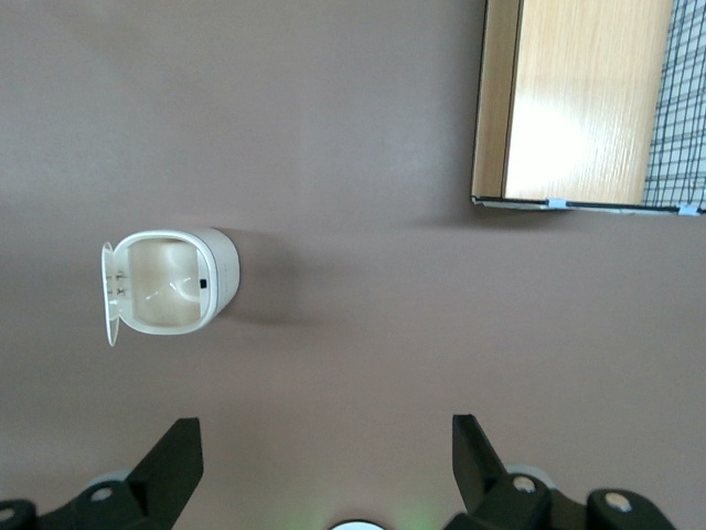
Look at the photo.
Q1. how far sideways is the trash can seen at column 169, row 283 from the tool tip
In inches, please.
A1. left by 9.1 inches

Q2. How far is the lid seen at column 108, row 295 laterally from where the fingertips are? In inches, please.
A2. left by 11.2 inches

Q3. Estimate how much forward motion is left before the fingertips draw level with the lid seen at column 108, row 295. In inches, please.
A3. 13.4 inches

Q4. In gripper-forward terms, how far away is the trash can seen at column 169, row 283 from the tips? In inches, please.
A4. 15.1 inches

